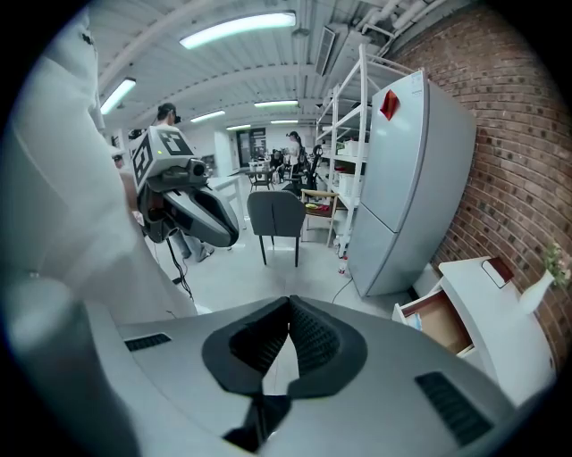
Operator: Camera distance of the point at (351, 186)?
A: 2.70 metres
B: 5.01 metres
C: 9.30 metres
D: 1.46 metres
Robot: D
Operator: Distance of the point at (388, 197) from the lens?
A: 0.35 metres
B: 0.76 metres
C: 0.52 metres
D: 1.12 metres
Robot: B
Operator: Going by depth from the camera, is the point at (357, 304) the nearer one relative to the point at (255, 108)?
A: No
B: Yes
Robot: B
Operator: Let me know the depth of the point at (209, 226).
A: 0.08 metres
B: 0.02 metres
C: 0.04 metres
D: 0.15 metres
Robot: D
Operator: Report the depth value at the point at (327, 212).
A: 2.35 metres
B: 0.83 metres
C: 1.66 metres
D: 1.17 metres
Robot: C
Operator: In this picture, how far from the camera is the point at (229, 154)?
A: 7.56 metres
B: 3.25 metres
C: 4.95 metres
D: 11.54 metres
Robot: C
Operator: Kindly provide the distance between the point at (327, 212) and the point at (229, 154).
A: 5.13 metres
B: 2.77 metres
Robot: A
